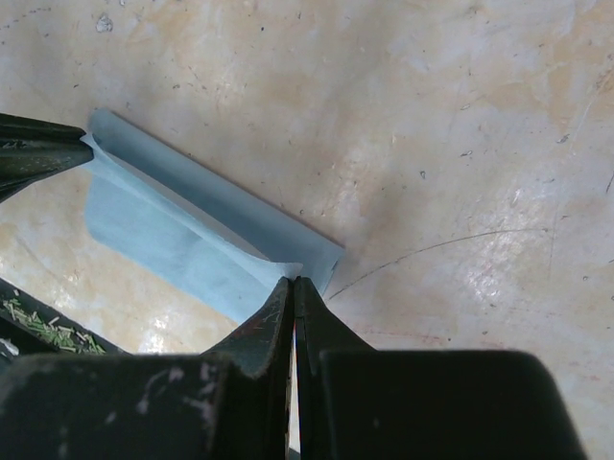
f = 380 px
Input: Can you tell how far the surface at x=489, y=212 is from the camera? Answer in centimetres.
Output: Approx. 14.7 cm.
Input: Which of these two is further from the camera: the surface at x=334, y=87, the surface at x=14, y=337?
Output: The surface at x=14, y=337.
Input: the depth at the surface at x=46, y=195? Answer in centimetres.
Output: Approx. 20.9 cm.
Input: How much distance separates the camera from the surface at x=177, y=265? Answer in centimetres.
Output: Approx. 19.3 cm.
Input: Tell me the distance from the viewpoint to the surface at x=466, y=96. Answer in centimetres.
Output: Approx. 14.1 cm.
Input: Please report the distance between the lens and the surface at x=568, y=223. Answer in centimetres.
Output: Approx. 14.0 cm.
